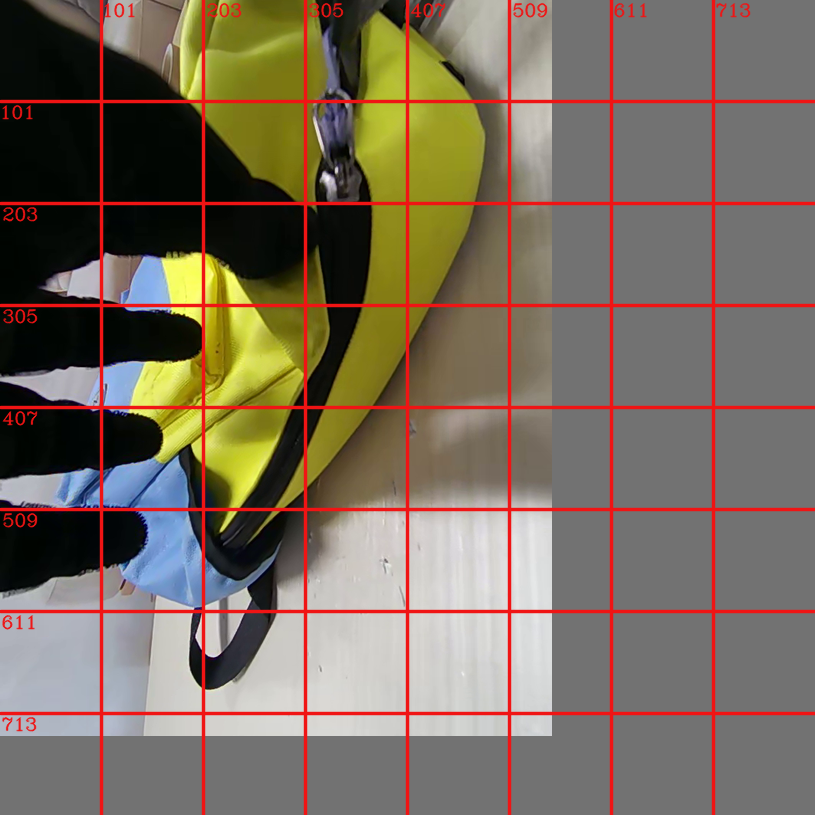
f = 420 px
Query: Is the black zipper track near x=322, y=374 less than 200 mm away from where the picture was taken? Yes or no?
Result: Yes
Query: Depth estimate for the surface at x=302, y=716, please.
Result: 197 mm
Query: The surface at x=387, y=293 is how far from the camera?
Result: 125 mm
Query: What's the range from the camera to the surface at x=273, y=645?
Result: 230 mm
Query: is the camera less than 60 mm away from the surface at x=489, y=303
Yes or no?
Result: No
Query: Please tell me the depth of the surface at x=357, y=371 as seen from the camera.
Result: 135 mm
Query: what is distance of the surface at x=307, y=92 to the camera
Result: 123 mm
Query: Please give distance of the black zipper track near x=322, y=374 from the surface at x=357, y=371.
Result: 13 mm
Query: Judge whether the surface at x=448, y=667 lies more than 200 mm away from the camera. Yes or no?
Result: No
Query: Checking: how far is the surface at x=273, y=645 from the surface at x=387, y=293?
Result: 202 mm
